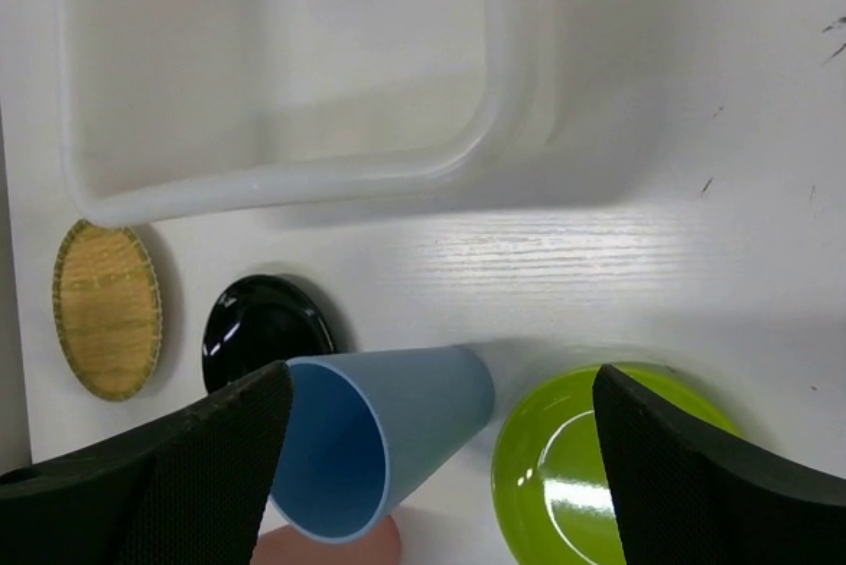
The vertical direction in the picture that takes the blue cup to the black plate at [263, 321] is up.
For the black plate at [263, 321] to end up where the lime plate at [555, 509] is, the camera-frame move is 20.8 centimeters to the right, 10.8 centimeters down and 10.1 centimeters back.
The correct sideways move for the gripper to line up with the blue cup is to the left.
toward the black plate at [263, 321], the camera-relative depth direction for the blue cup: farther
